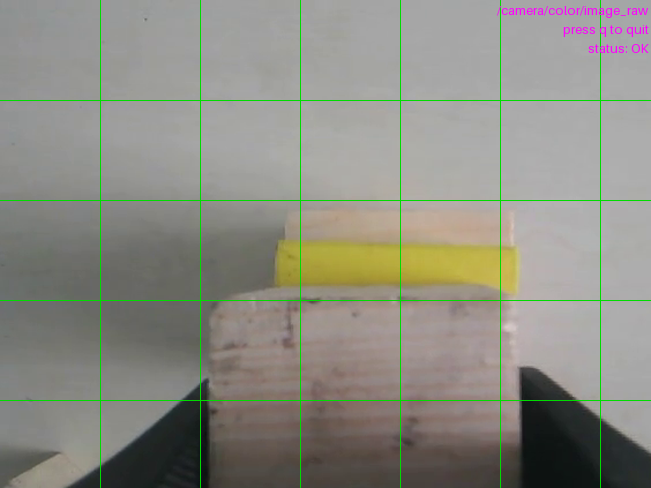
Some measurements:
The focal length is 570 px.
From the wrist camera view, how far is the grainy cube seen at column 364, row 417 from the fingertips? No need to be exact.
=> 1 inch
